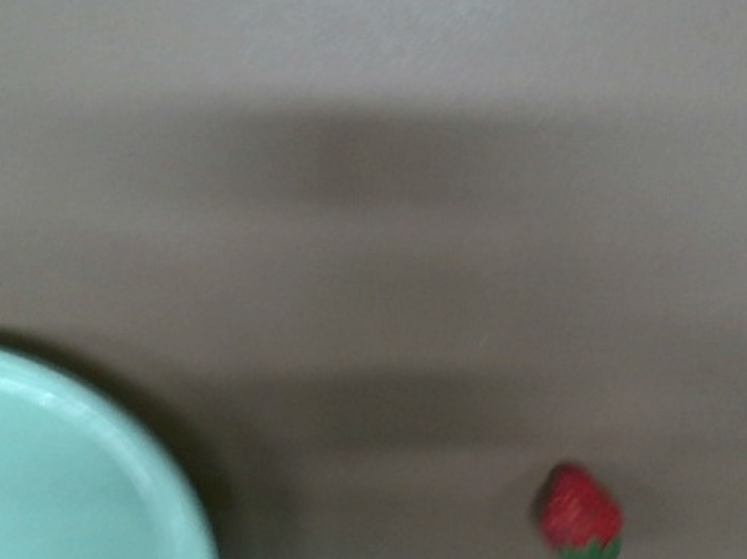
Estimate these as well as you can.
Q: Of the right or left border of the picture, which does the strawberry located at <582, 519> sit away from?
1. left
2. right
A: 1.
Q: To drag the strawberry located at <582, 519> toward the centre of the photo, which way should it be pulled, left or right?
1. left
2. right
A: 1.
